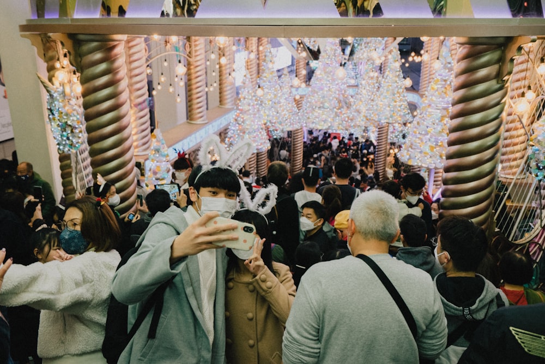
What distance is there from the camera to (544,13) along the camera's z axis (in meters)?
2.78

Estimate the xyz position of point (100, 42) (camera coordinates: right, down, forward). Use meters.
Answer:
(-1.37, -1.11, 3.32)

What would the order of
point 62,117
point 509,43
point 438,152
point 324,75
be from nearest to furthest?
point 509,43
point 62,117
point 438,152
point 324,75

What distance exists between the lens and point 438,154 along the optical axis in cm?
529

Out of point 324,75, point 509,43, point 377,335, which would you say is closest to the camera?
point 377,335

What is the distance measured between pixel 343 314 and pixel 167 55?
32.7ft

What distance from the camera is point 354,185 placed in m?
7.63

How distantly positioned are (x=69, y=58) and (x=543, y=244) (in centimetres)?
425

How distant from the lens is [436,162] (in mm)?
5297

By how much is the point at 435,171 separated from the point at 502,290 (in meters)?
7.39

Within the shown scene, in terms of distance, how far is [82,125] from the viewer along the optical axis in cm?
430

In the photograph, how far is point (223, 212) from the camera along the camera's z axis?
161cm

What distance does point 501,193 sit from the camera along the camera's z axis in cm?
387

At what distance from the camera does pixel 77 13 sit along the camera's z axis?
10.5 feet

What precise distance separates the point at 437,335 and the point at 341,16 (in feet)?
7.40

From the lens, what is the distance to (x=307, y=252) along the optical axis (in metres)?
2.47

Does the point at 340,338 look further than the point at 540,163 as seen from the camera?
No

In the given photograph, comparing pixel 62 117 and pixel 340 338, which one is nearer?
pixel 340 338

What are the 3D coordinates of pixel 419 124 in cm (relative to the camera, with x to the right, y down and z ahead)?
(199, -77, 565)

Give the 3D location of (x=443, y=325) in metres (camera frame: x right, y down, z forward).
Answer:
(0.59, 0.50, 1.45)

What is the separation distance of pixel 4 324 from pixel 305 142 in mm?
15147

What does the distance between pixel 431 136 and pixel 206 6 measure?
3.47 meters

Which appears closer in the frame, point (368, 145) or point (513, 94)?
point (513, 94)
